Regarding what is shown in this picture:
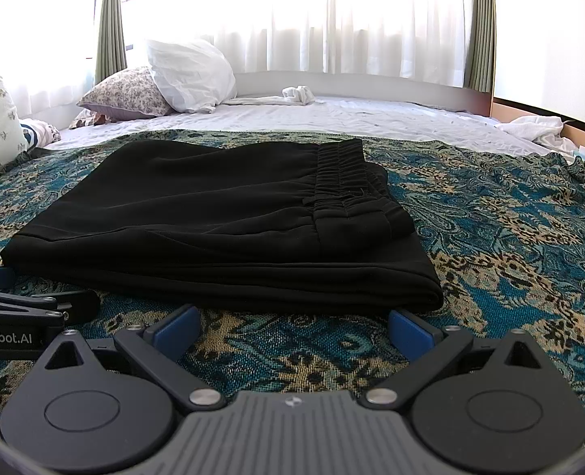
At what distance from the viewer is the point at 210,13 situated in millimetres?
1311

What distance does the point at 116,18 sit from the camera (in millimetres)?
1199

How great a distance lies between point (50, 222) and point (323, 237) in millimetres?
223

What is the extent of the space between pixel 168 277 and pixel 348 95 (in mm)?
1582

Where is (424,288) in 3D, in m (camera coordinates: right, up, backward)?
(0.069, -0.027, -0.147)

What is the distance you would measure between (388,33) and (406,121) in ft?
3.104

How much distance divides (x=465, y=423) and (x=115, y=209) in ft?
0.832

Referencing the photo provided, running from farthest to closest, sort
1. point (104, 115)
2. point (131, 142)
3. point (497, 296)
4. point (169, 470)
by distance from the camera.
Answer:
1. point (104, 115)
2. point (131, 142)
3. point (497, 296)
4. point (169, 470)

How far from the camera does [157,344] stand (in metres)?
0.087

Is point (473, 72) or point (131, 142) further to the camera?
point (473, 72)

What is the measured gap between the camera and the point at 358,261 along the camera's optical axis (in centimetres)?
17.0

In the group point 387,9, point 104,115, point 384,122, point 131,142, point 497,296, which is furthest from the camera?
point 387,9

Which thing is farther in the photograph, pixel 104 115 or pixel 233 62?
pixel 233 62

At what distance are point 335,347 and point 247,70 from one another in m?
1.658

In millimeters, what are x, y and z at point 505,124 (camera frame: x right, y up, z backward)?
(722, 383, -791)

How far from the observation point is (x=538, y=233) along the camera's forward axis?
0.226 meters

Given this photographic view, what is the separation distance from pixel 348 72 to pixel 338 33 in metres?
0.227

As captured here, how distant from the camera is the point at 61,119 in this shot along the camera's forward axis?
1.201 metres

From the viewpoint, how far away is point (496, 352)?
66 mm

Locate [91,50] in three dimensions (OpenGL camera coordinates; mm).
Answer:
(-1212, 1120, -1264)

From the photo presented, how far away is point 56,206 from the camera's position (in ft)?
0.718

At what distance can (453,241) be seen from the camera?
8.69 inches

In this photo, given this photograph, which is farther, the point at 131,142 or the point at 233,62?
the point at 233,62
